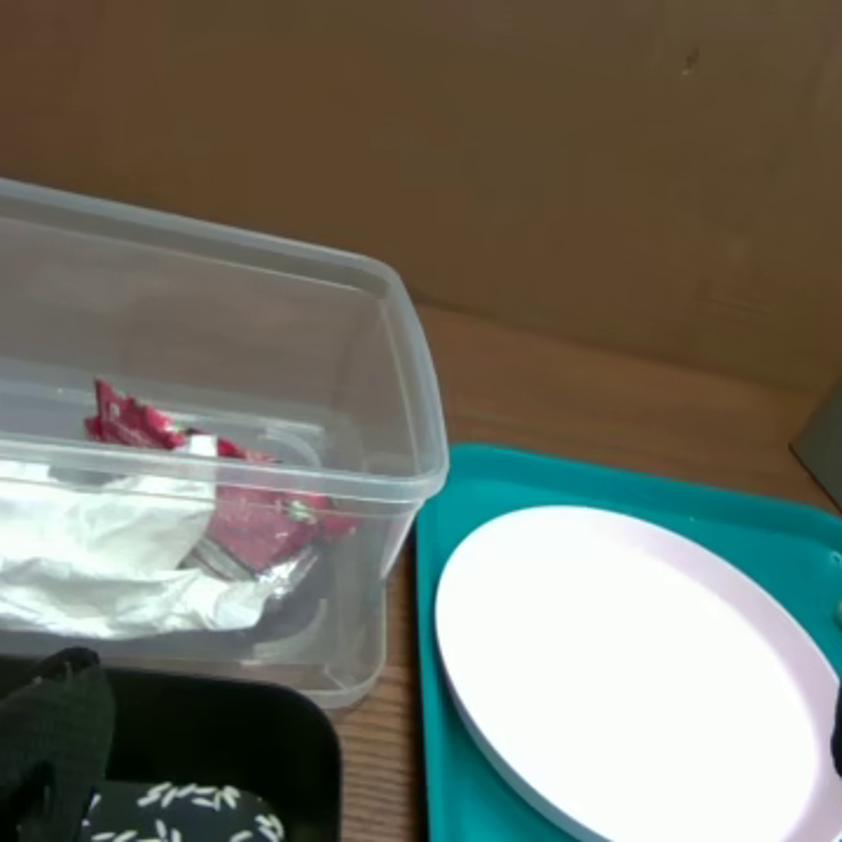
Query: How far across, left or right, is the white tissue at column 10, row 550 from the jaws?
Result: 152 millimeters left
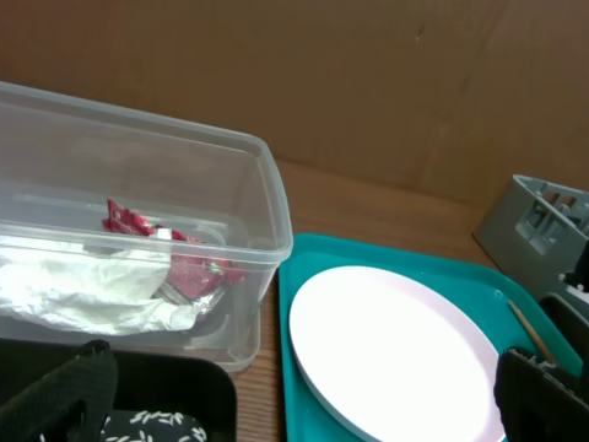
Query: How far across, left or right, is the white tissue at column 68, row 289 from the jaws?
Result: 149 millimeters left
